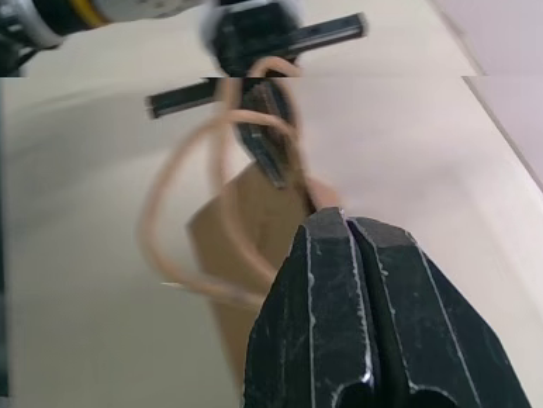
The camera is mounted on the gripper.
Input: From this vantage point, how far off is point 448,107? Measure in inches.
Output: Approx. 18 in.
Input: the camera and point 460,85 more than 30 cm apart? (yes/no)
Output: Yes.
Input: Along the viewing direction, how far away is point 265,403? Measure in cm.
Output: Approx. 6 cm.
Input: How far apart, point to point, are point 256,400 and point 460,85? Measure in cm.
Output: Approx. 44 cm.
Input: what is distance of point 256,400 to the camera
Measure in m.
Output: Approx. 0.06 m.
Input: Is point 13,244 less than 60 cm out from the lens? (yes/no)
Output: Yes.
